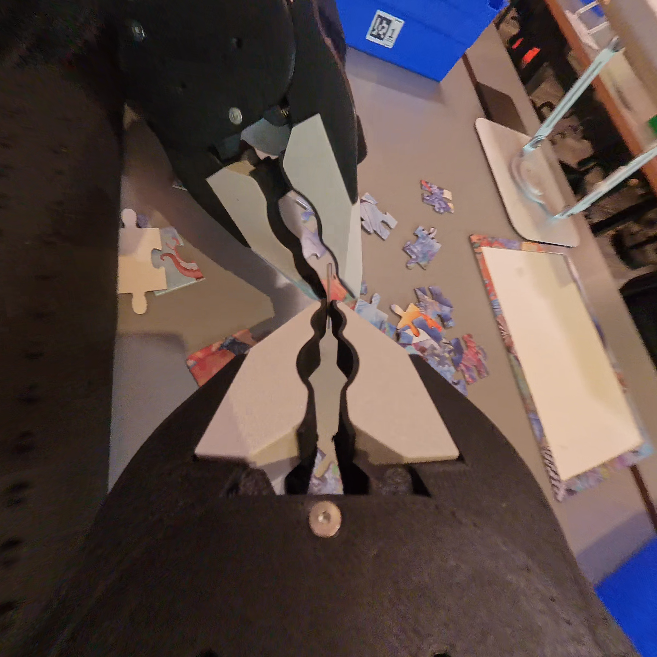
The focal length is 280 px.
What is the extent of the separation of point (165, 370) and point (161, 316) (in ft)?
0.121

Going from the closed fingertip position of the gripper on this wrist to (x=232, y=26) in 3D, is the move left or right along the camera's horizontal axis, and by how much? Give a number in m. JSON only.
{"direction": "left", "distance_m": 0.036}

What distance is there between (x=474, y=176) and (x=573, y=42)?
5.848 feet

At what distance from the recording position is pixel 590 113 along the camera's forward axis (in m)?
1.342

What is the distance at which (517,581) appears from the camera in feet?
0.140

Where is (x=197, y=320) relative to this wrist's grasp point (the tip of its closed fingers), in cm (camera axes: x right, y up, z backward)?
(-9.2, -0.9, -4.1)

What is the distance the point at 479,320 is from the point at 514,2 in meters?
2.418

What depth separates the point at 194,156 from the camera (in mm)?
137

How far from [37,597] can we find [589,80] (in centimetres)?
69.8

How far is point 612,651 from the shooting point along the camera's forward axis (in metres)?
0.039

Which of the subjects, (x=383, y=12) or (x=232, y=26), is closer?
(x=232, y=26)

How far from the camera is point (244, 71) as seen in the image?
10.9 cm

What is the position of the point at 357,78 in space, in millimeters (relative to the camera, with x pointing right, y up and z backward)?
(38, 322, -355)

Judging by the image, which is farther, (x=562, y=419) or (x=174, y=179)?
(x=562, y=419)

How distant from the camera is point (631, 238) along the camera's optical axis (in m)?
2.500

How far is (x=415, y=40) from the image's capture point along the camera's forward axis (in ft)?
1.224

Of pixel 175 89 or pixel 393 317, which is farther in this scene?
pixel 393 317

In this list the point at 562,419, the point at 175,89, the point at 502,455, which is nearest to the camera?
the point at 502,455

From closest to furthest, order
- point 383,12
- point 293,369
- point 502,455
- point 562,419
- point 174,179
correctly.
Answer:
point 502,455 < point 293,369 < point 174,179 < point 562,419 < point 383,12

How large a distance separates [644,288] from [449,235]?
123.0 cm

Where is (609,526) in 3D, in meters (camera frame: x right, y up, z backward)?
(0.292, -0.206, -0.286)

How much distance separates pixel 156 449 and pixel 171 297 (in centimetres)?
15.3

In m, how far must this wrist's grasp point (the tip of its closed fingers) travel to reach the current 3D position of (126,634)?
0.131

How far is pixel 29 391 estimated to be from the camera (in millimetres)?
135

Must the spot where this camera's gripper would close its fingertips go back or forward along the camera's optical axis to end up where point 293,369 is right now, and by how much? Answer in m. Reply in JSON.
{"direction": "back", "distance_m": 0.064}

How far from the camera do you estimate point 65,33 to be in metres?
0.064

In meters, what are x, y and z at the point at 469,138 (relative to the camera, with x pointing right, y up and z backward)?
(0.217, 0.291, -0.422)
